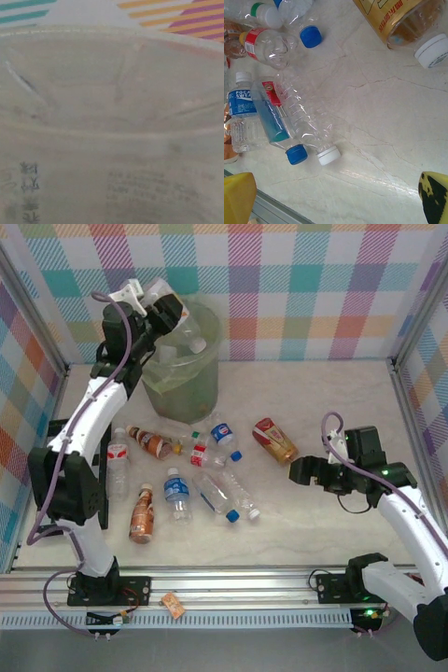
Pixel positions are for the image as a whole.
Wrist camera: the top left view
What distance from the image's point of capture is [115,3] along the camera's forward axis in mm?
294

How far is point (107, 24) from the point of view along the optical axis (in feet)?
0.99

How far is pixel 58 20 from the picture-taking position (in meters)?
0.29

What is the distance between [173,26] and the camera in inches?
12.75

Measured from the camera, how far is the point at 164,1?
0.31 m

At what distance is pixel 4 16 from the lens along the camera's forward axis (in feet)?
0.89

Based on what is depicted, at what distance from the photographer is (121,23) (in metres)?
0.31
